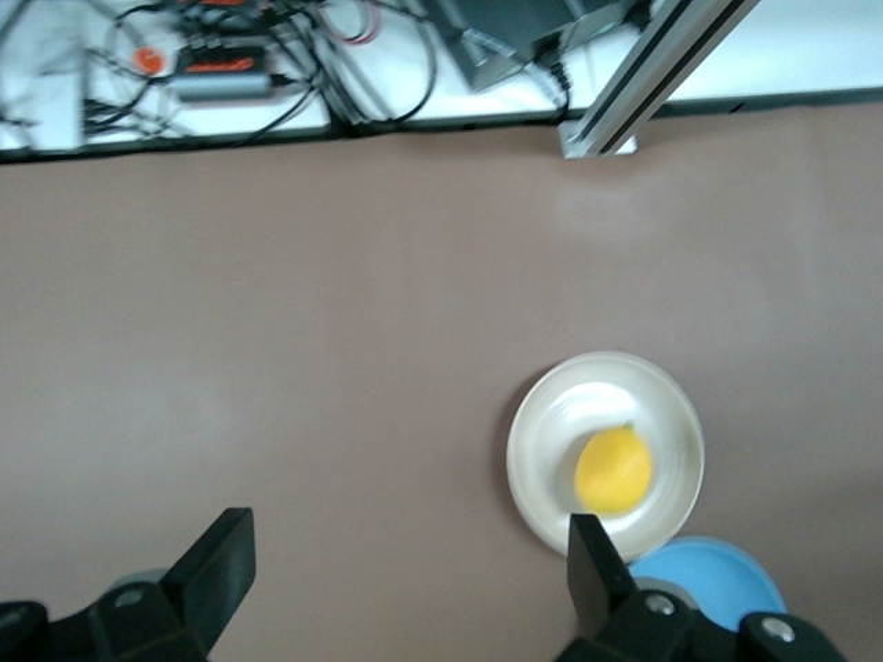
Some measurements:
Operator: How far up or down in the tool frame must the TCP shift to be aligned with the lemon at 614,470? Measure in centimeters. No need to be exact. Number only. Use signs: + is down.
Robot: 9
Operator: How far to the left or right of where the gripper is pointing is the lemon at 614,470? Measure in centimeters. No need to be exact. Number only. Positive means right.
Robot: 16
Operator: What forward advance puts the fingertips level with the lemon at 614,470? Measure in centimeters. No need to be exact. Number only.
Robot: 31
